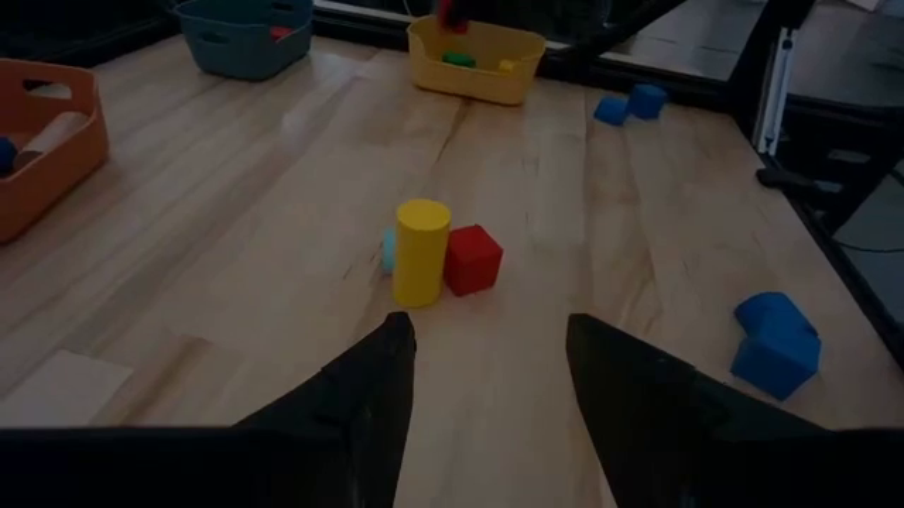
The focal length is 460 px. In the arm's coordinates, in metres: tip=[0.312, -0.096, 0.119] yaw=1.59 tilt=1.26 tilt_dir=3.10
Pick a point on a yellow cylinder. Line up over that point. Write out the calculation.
Yellow cylinder: at (421, 250)
Where the gripper would land: below the image
Offset right in the image ~ -0.018 m
Offset up in the image ~ 0.121 m
Image right, in the arm's axes = (cos(yaw), sin(yaw)) = (cos(1.59), sin(1.59)) = (-0.019, 1.000)
Image up, in the arm's axes = (-sin(yaw), cos(yaw)) = (-1.000, -0.019)
Move = offset right * image right + offset up * image up = -0.018 * (-0.019, 1.000) + 0.121 * (-1.000, -0.019) = (-0.121, -0.020) m
Target = tip + move = (0.312, -0.096) + (-0.121, -0.020) = (0.191, -0.116) m
Length of the move = sqrt((-0.121)**2 + (-0.020)**2) = 0.123 m
Lined up before moving (within 0.02 m)? 0.123 >= 0.02, so no
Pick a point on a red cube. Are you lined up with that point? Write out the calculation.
Red cube: at (473, 260)
Where the gripper would land: below the image
Offset right in the image ~ 0.014 m
Offset up in the image ~ 0.136 m
Image right, in the arm's axes = (cos(yaw), sin(yaw)) = (cos(1.59), sin(1.59)) = (-0.019, 1.000)
Image up, in the arm's axes = (-sin(yaw), cos(yaw)) = (-1.000, -0.019)
Move = offset right * image right + offset up * image up = 0.014 * (-0.019, 1.000) + 0.136 * (-1.000, -0.019) = (-0.136, 0.011) m
Target = tip + move = (0.312, -0.096) + (-0.136, 0.011) = (0.176, -0.085) m
Length of the move = sqrt((-0.136)**2 + 0.011**2) = 0.136 m
Lined up (within 0.02 m)? 0.136 >= 0.02, so no
